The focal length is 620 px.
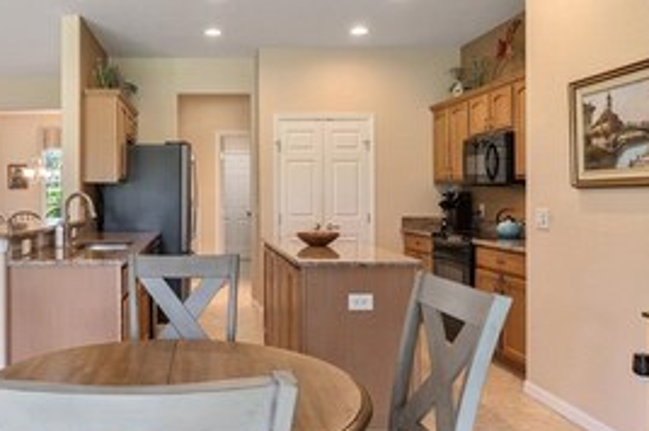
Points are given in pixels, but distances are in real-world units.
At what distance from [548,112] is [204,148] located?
5.66 metres

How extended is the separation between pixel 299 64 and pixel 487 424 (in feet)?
12.8

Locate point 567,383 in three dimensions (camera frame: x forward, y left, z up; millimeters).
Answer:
(3653, -1225, -885)

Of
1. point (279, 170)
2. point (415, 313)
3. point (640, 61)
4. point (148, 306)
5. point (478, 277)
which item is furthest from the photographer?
point (279, 170)

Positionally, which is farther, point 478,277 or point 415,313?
point 478,277

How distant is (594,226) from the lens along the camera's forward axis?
3.42 meters

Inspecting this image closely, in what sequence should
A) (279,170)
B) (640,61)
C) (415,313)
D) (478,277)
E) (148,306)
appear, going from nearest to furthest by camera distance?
(415,313) → (640,61) → (148,306) → (478,277) → (279,170)

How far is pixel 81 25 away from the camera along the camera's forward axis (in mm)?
4814

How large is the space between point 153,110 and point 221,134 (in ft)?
7.61

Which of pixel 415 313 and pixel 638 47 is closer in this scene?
pixel 415 313

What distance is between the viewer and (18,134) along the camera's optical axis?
1022 cm

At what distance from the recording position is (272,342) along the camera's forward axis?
434cm

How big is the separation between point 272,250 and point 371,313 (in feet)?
3.89

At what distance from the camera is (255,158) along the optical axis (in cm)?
644

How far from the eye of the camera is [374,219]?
6369mm

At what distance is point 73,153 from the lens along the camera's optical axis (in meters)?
4.68

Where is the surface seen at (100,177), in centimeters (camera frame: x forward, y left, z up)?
(496, 190, 32)

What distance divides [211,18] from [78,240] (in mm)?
2154

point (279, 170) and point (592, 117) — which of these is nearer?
point (592, 117)

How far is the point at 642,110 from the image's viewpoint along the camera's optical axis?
10.1 feet

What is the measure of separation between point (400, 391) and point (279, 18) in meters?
3.87

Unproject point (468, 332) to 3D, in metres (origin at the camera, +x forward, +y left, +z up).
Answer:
(1.66, -0.33, -0.29)

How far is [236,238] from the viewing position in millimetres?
8984
